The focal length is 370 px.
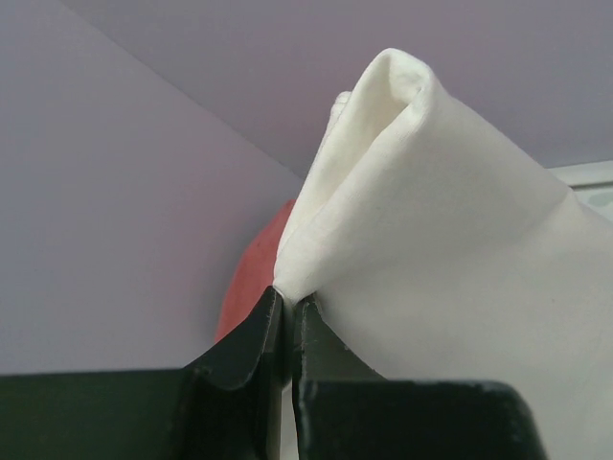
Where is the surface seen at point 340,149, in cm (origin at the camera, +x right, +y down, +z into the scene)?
(0.9, -2.8, 12.4)

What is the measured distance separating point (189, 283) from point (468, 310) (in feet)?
1.07

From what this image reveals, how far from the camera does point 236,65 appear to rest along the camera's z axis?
0.34 m

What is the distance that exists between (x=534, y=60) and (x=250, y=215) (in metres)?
0.34

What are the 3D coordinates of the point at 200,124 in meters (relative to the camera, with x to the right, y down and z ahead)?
(-0.129, -0.126, 0.430)

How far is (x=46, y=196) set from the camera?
325mm

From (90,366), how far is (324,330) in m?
0.34

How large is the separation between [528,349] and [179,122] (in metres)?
0.39

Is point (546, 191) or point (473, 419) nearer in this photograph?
point (473, 419)

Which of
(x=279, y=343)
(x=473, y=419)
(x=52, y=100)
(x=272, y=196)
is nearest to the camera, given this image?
(x=473, y=419)

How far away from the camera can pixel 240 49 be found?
321 millimetres

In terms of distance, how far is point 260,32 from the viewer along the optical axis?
29.6 centimetres

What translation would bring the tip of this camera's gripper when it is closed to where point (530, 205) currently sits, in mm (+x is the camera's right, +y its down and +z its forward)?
(99, -36, 7)

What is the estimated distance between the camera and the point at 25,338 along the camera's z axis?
1.024 ft

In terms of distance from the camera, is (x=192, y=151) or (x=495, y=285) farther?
(x=192, y=151)

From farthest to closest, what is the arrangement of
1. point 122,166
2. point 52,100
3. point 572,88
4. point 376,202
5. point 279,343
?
point 122,166 → point 52,100 → point 572,88 → point 376,202 → point 279,343

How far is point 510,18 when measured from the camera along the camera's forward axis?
0.749ft

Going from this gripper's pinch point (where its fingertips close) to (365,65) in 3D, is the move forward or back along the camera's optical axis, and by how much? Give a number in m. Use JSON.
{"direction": "forward", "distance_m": 0.150}

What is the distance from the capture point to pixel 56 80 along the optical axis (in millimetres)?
332

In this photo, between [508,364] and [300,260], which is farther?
[508,364]

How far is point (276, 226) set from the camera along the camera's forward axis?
1.376ft

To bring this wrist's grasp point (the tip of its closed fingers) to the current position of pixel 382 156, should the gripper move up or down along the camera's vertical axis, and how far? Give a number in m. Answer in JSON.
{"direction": "up", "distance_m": 0.047}

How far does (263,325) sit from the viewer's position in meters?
0.10

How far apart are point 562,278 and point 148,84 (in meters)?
0.40

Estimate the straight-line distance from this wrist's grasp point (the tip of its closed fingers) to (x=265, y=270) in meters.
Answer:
0.26

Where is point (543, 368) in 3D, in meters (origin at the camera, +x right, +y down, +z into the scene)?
(0.105, 0.062, 0.168)

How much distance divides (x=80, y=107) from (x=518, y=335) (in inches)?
15.44
